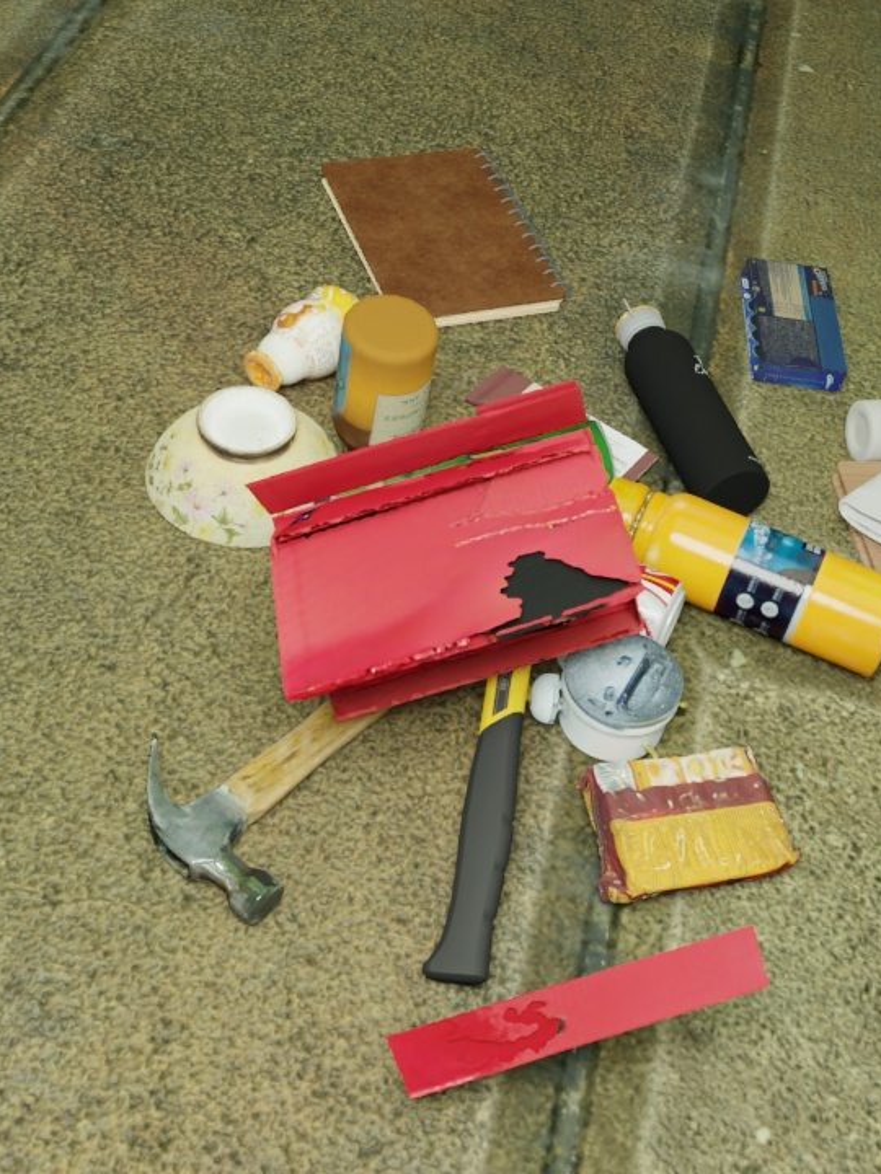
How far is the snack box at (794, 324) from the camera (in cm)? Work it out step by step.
Opposite edges: (794, 263), (794, 386)
Real span across the line of sight ≈ 11.2 cm
Span in the image = 386 - 263 = 123 px
Focal length ≈ 1500 px
Distance from the camera = focal length × real span / span in the image = 1500 × 11.2 / 123 = 136.6 cm
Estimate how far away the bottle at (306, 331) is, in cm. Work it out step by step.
Opposite edges: (347, 291), (269, 389)
Real span across the line of sight ≈ 10.0 cm
Span in the image = √((347 - 269)² + (389 - 291)²) = 125 px
Distance from the camera = focal length × real span / span in the image = 1500 × 10.0 / 125 = 120.0 cm
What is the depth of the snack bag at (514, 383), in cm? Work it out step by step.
Opposite edges: (481, 381), (652, 466)
Real span across the line of sight ≈ 15.6 cm
Span in the image = √((652 - 481)² + (466 - 381)²) = 191 px
Distance from the camera = focal length × real span / span in the image = 1500 × 15.6 / 191 = 122.5 cm
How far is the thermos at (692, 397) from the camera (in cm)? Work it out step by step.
Opposite edges: (627, 310), (747, 514)
Real span across the line of sight ≈ 19.6 cm
Span in the image = √((747 - 627)² + (514 - 310)²) = 237 px
Distance from the camera = focal length × real span / span in the image = 1500 × 19.6 / 237 = 124.1 cm
